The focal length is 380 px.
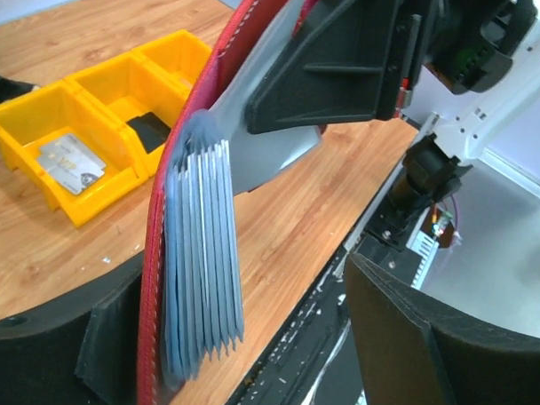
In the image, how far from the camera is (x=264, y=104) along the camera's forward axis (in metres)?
0.147

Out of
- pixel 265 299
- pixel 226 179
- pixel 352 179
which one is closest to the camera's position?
pixel 226 179

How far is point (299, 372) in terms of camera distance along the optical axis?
0.464m

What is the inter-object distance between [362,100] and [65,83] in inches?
19.16

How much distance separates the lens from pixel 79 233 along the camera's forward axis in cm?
49.0

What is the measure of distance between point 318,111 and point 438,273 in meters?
0.521

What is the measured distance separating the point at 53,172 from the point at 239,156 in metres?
0.462

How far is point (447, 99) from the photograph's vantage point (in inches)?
33.00

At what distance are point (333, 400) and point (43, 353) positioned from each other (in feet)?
1.519

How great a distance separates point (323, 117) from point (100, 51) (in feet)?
2.171

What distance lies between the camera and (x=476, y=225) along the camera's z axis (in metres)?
0.697

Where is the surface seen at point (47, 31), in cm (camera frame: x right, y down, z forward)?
(-40.8, -31.4, 69.1)

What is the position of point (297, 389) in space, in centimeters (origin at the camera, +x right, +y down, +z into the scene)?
(3.2, 22.2, 45.2)

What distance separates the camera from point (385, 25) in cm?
17.5

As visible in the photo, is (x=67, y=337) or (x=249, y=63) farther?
(x=249, y=63)

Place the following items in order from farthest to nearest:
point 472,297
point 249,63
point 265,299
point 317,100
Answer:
point 472,297 → point 265,299 → point 317,100 → point 249,63

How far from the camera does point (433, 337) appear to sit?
0.074m

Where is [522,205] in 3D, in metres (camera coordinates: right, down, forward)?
(0.501, 0.006, 0.765)

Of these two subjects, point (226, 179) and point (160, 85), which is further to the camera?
point (160, 85)

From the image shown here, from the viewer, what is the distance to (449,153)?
1.768ft

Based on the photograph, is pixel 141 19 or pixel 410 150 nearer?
pixel 410 150

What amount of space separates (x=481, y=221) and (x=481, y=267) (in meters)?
0.105

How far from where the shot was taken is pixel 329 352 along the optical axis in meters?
0.488
